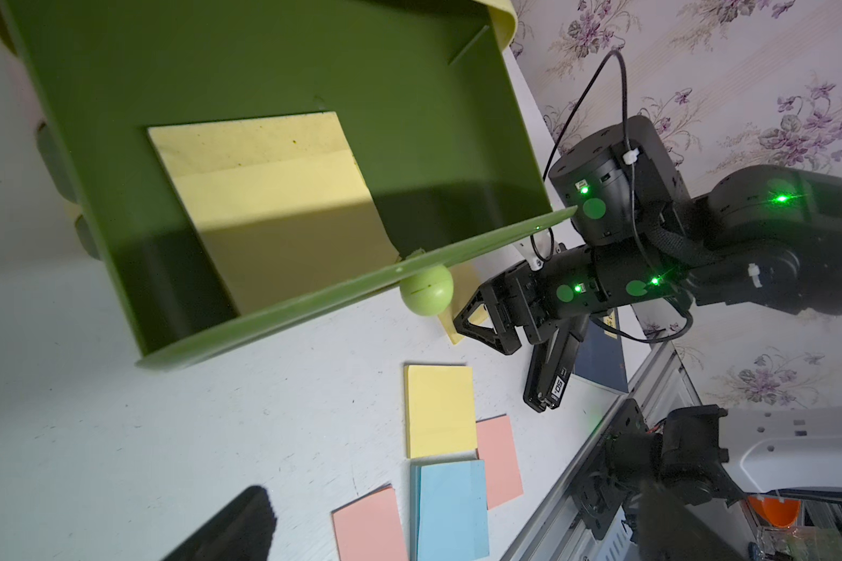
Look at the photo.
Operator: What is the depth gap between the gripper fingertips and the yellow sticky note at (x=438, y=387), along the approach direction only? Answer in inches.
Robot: 8.6 inches along the approach axis.
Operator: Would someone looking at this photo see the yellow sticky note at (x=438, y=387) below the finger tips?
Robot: Nope.
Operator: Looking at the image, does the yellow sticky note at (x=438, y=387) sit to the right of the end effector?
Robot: Nope.
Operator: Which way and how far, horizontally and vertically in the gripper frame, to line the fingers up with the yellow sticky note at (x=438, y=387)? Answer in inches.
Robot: You'd move 0.9 inches left and 5.7 inches down.
